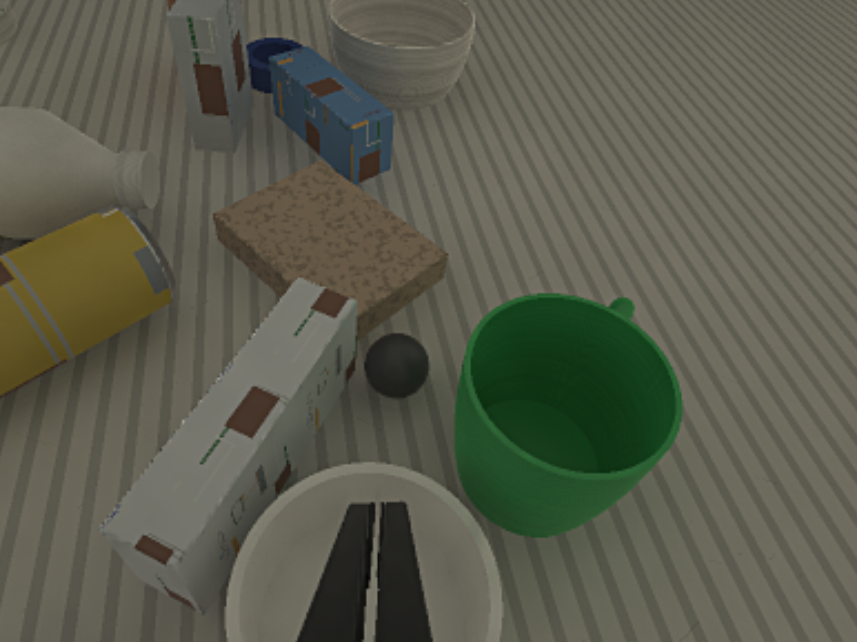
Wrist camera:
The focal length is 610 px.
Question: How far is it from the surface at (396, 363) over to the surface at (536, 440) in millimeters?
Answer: 73 millimetres

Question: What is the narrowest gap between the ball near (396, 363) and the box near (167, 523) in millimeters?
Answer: 5 millimetres

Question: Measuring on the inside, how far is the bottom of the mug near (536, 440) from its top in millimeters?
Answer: 67 millimetres

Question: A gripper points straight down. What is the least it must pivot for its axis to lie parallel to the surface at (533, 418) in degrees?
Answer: 90°

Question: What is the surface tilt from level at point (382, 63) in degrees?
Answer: 86°

